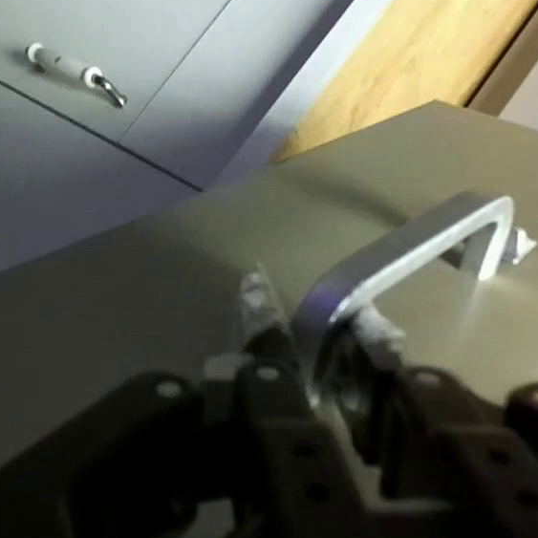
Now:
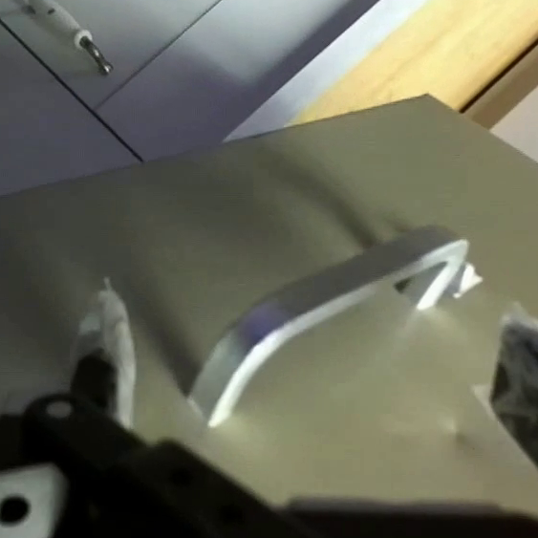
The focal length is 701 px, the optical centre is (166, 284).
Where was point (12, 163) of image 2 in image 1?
[46, 212]
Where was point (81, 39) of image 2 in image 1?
[92, 76]
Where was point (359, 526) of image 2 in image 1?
on the gripper
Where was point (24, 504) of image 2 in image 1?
on the gripper
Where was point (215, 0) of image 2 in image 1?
[215, 12]
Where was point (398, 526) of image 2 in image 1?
on the gripper
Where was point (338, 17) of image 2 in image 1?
out of view
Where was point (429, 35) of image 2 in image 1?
out of view
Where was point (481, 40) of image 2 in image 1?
out of view
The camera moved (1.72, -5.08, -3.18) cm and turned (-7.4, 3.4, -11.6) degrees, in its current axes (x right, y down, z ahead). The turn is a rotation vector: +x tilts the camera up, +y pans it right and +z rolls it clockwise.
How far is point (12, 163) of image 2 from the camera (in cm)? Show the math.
Same point in image 1: (46, 212)
Lens distortion: small
With the camera's turn undone = (46, 212) rotated by (7.4, -3.4, 11.6) degrees = (26, 90)
Disparity in y = 90 - 163 = -73 px
Pixels from centre = 90 - 284 = -194 px
Depth = (focal length * move down - pixels from centre * move ahead) / disparity = (701 * (-5.08) - (-194) * (-3.18)) / (-73) = (-3561.08 - 616.92) / (-73) = -4178 / (-73) = 57.2 cm
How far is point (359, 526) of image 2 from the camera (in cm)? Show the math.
Same point in image 1: it moves with the camera, so can't triangulate
Depth by eye ≈ 9.2 cm
